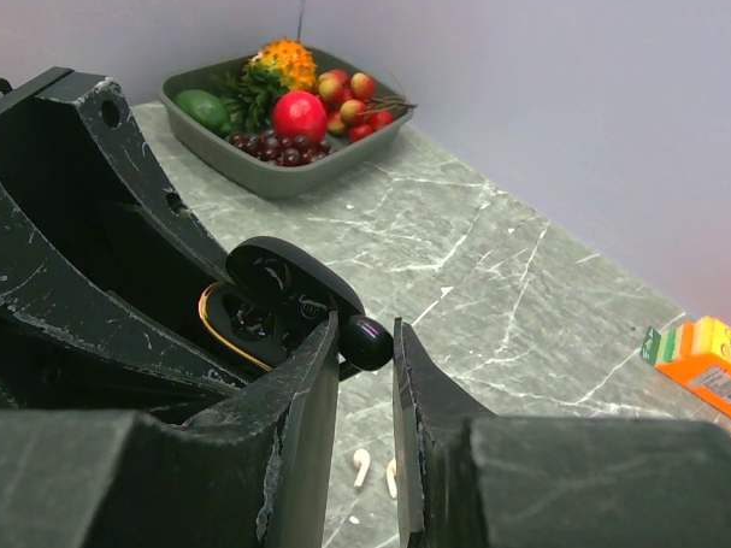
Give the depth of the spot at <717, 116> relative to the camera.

About 0.564 m

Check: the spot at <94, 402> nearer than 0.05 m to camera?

No

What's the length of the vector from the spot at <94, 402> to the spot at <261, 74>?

About 0.647 m

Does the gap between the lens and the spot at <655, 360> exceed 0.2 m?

Yes

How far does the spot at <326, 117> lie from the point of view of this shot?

About 0.743 m

